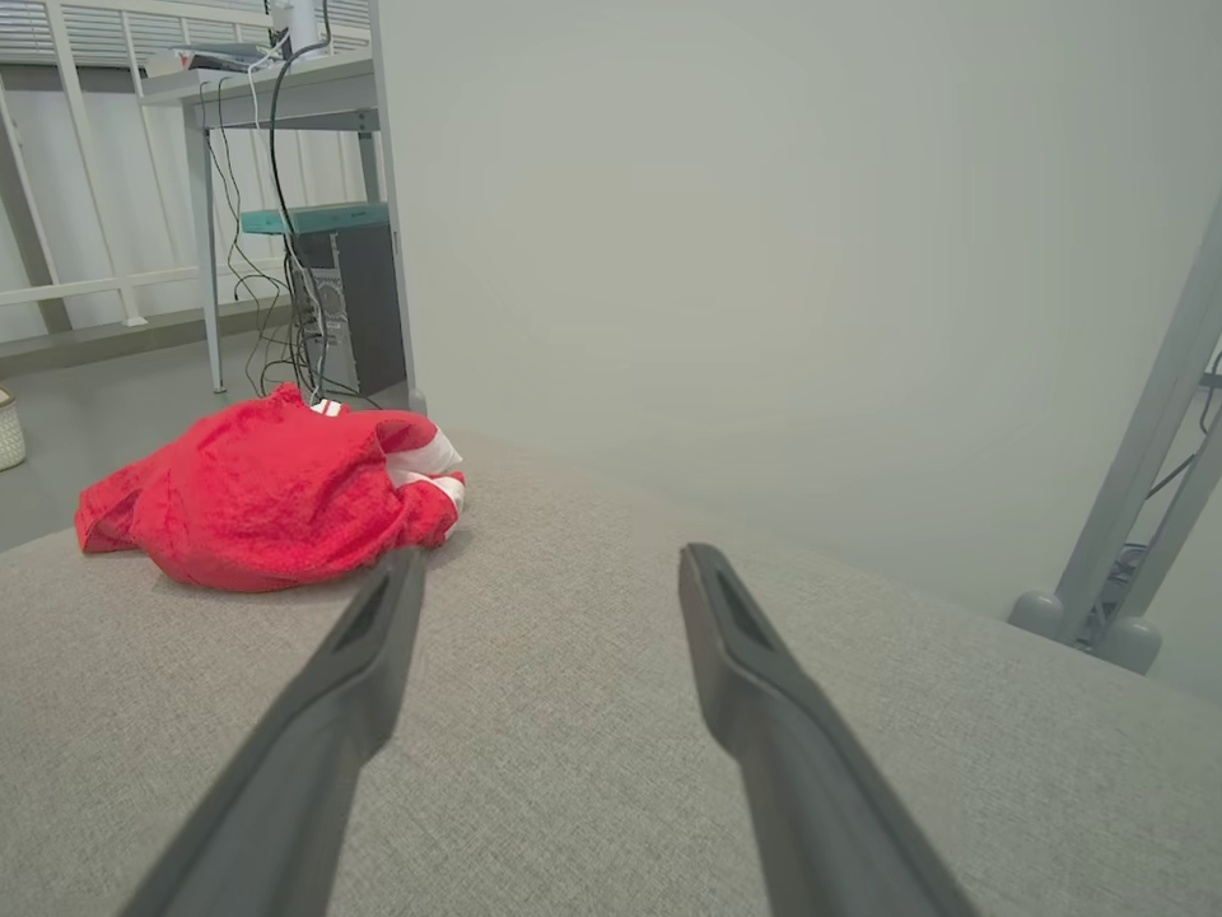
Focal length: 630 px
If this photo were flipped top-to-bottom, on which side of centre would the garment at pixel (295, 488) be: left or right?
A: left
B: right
A
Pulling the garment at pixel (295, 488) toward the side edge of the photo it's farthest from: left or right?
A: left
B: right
B
